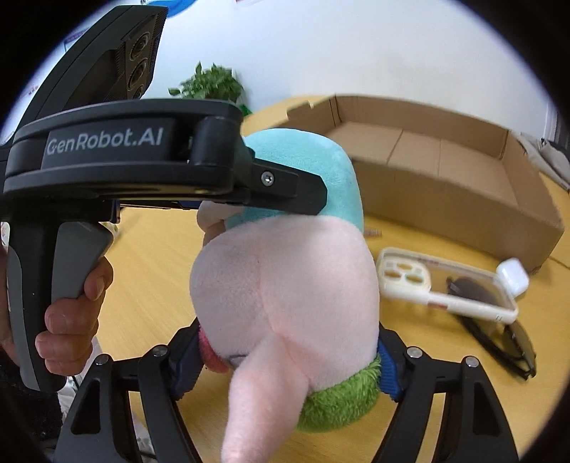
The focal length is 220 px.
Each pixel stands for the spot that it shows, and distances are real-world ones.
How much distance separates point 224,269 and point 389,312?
0.17m

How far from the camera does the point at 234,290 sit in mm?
88

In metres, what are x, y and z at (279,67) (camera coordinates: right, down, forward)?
(-0.044, -0.961, 0.929)

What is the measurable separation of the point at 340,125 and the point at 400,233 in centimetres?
40.2

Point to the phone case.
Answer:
[445,289]

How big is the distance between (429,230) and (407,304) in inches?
4.45

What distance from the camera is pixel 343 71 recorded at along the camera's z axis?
0.81 m

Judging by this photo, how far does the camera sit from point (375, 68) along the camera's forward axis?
28.70 inches

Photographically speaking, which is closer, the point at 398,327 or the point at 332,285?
the point at 332,285

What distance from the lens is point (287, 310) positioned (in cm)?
8.5

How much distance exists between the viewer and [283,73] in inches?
37.59

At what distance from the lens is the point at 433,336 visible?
0.529 feet

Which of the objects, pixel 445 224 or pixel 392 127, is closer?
pixel 445 224

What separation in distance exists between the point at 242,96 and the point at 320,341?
149.1cm

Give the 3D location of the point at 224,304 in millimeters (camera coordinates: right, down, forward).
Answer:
(-27, 27, 87)

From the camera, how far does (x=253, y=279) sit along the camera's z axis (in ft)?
0.29

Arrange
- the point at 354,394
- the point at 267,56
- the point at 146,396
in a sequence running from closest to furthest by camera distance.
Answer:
the point at 146,396 < the point at 354,394 < the point at 267,56

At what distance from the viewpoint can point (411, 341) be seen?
165 millimetres
